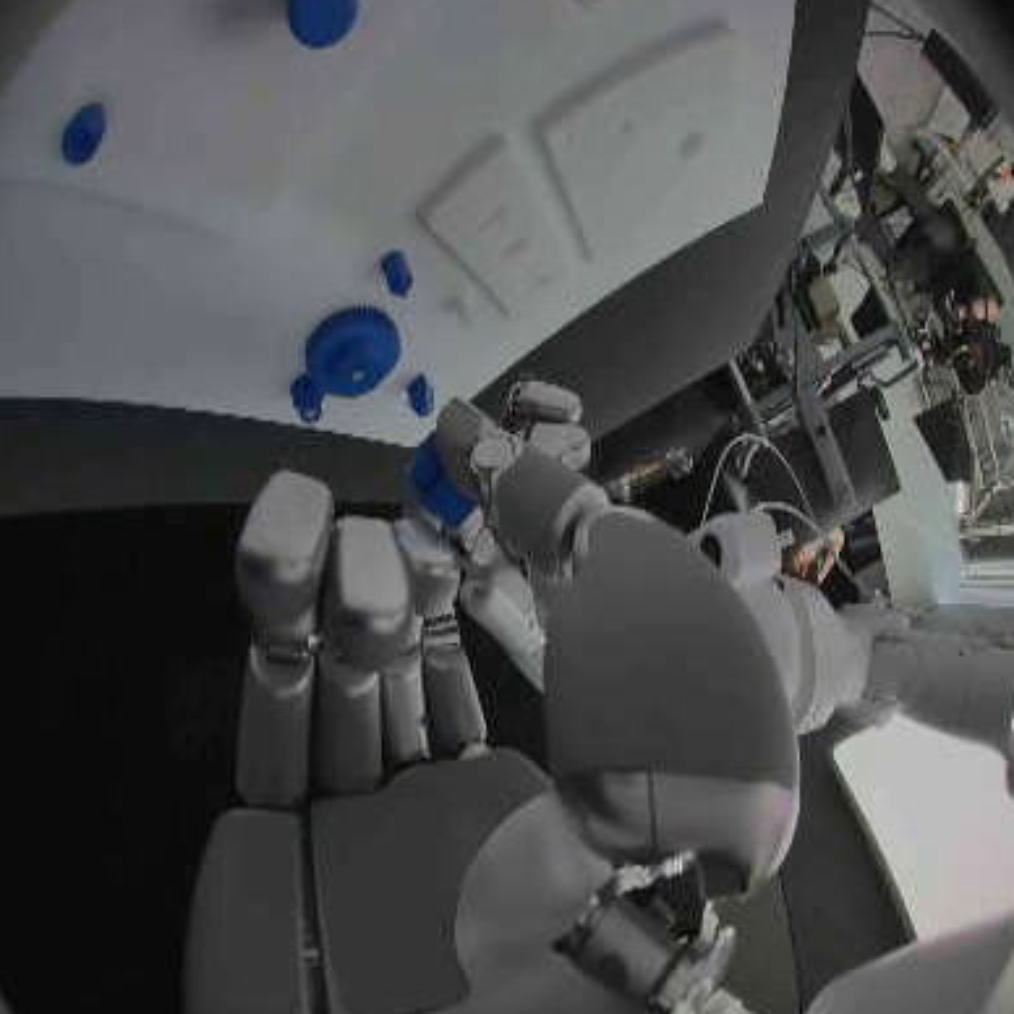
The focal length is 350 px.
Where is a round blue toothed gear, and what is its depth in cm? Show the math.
Pixel: (354, 348)
Edge pixels: (316, 387), (387, 317)
Apparent size = sqrt((387 - 316)^2 + (387 - 317)^2) = 100 px
True size: about 5.6 cm
Distance from the camera = focal length * true size / apparent size = 350 * 5.6 / 100 = 19.6 cm
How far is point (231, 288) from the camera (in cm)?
12.5
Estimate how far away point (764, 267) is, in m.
0.279
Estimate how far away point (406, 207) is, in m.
0.136
